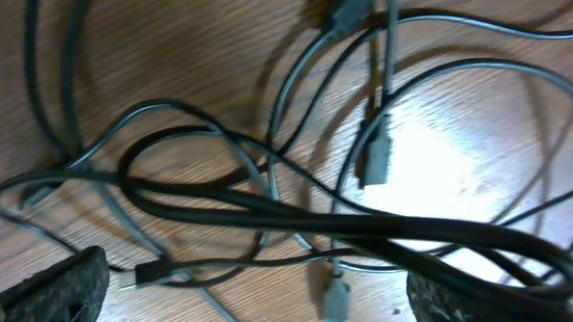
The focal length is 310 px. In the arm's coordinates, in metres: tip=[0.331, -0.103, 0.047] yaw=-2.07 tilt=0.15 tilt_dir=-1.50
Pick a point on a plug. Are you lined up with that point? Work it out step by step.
Plug: at (353, 7)
Spot straight below the gripper: (246, 184)
Error right in the picture ~ 0.041 m
Error up in the picture ~ 0.076 m
Picture right, in the arm's axes = (cos(yaw), sin(yaw)) = (cos(-2.07), sin(-2.07)) = (-0.479, -0.878)
Picture up, in the arm's axes = (-sin(yaw), cos(yaw)) = (0.878, -0.479)
Move = error right * picture right + error up * picture up = 0.041 * (-0.479, -0.878) + 0.076 * (0.878, -0.479) = (0.047, -0.072) m
Target = tip + move = (0.331, -0.103) + (0.047, -0.072) = (0.378, -0.175) m
Length of the move = sqrt(0.047**2 + (-0.072)**2) = 0.086 m
Lined up (within 0.02 m)? 0.086 >= 0.02, so no
